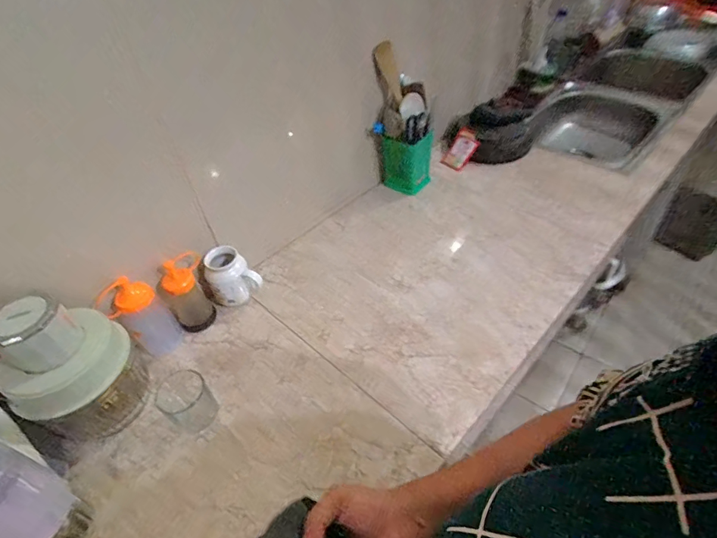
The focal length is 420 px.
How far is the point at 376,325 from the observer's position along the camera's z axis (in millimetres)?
801

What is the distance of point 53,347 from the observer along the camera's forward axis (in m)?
0.565

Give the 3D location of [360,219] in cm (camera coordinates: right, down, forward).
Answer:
(0.5, -12.1, 101.7)

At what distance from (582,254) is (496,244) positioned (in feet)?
0.597

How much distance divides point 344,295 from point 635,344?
1.344 m

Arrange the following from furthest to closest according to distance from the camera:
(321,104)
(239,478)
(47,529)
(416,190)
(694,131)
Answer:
(694,131) → (416,190) → (321,104) → (239,478) → (47,529)

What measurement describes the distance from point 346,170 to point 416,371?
1.847ft

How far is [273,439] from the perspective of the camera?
2.157 feet

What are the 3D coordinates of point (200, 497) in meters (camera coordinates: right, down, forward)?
(-0.231, 0.334, 0.608)

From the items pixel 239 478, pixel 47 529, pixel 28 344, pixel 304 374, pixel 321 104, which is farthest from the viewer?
pixel 321 104

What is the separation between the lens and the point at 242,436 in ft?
2.182

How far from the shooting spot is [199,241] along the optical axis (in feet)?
2.676

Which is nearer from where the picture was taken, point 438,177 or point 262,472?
point 262,472

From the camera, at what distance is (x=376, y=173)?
1.087m

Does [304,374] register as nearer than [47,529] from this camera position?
No

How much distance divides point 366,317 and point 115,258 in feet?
1.562

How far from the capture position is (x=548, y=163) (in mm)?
1065

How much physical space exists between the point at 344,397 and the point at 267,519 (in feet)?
0.673

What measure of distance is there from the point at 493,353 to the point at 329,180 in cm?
58.6

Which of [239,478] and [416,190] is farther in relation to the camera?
[416,190]

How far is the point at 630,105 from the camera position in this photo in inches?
67.57

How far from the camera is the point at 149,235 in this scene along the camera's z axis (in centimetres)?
77.7

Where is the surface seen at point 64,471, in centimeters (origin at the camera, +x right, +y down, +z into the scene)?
(-44.3, 30.4, 62.7)
